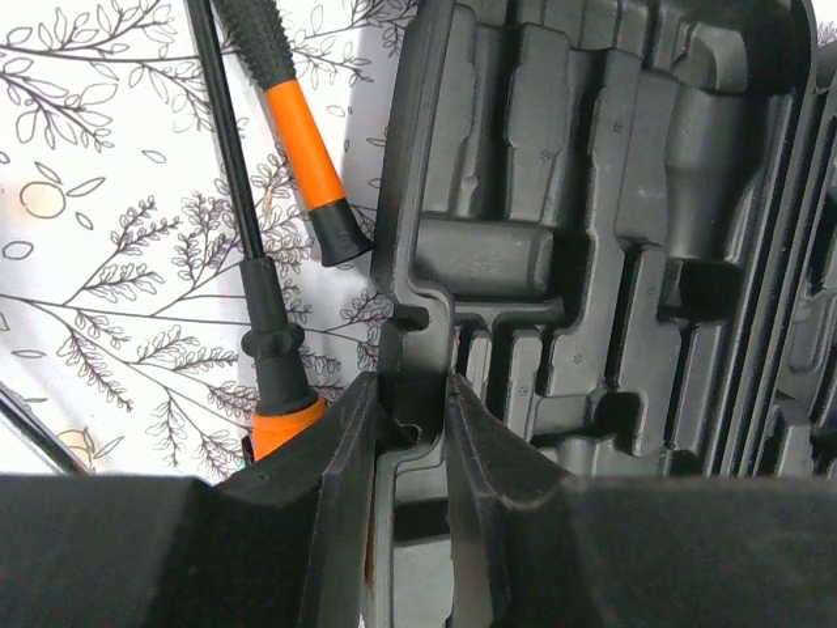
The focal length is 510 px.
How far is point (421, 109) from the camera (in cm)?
12.4
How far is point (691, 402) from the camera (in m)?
0.18
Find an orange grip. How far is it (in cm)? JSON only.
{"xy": [315, 173], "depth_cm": 13.7}
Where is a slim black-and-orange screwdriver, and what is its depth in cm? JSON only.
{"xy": [251, 20], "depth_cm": 12.6}
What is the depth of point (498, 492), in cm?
6.7
